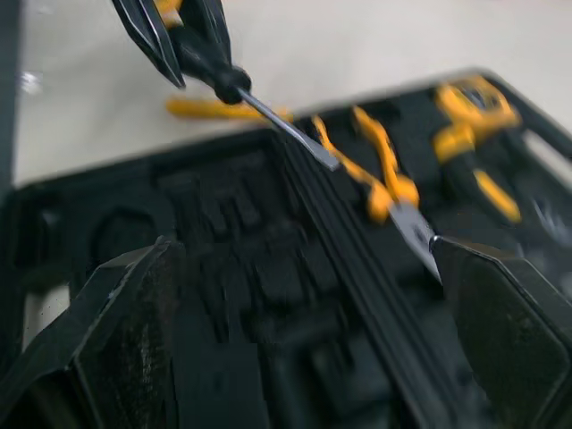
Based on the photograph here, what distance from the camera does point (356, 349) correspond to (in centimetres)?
17.4

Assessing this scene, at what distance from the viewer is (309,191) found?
227 mm

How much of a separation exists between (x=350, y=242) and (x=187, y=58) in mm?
147

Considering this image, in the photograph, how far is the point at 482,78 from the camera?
29.8 cm

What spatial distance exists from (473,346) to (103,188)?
241 millimetres

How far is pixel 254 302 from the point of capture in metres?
0.19

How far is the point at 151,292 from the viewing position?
0.07 m

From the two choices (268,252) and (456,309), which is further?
(268,252)

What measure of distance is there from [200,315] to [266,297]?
0.04 meters

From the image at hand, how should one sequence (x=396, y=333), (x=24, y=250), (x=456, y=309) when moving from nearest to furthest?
(x=456, y=309)
(x=396, y=333)
(x=24, y=250)

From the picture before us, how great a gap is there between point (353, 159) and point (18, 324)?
221 mm

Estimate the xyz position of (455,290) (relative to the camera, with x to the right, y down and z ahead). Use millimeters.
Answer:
(42, 19, 87)

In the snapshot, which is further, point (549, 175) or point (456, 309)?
point (549, 175)

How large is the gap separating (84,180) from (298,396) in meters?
0.20

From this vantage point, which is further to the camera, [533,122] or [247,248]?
[533,122]

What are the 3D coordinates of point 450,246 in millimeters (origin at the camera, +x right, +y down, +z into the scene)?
(42, 8, 90)

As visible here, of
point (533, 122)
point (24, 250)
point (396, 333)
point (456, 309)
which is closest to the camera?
point (456, 309)

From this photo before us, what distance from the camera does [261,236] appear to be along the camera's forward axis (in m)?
0.22

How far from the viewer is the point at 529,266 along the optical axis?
0.07 metres

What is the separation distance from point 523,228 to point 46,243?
29.6 cm

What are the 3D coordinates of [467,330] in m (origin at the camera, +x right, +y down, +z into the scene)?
(0.043, 0.027, 0.083)

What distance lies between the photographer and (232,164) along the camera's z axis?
261mm

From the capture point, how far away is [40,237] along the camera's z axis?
0.23 m
